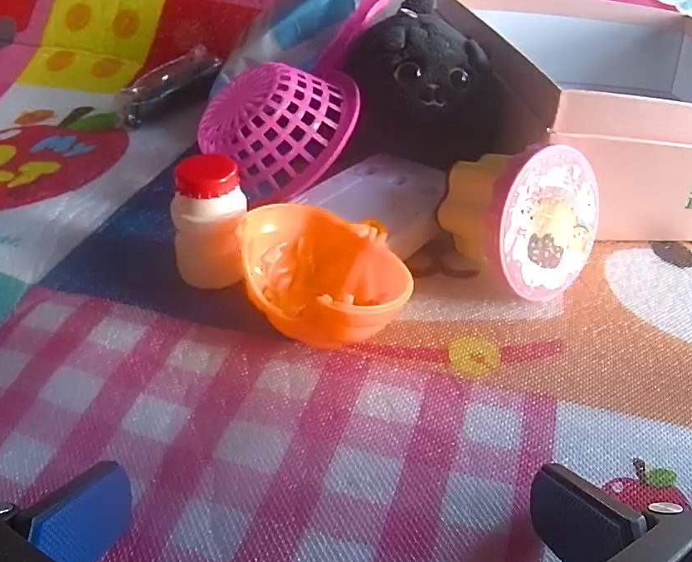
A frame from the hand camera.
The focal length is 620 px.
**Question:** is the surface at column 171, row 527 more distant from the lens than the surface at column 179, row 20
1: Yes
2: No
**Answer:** 2

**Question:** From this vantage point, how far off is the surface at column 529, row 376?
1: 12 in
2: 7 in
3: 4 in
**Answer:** 2

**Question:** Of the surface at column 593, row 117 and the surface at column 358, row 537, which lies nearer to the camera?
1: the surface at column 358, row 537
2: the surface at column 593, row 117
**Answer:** 1

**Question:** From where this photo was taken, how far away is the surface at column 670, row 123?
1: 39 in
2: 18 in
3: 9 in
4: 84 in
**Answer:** 3

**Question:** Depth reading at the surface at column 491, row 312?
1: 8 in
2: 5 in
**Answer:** 1

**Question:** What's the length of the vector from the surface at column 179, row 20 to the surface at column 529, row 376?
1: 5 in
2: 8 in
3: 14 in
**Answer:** 3

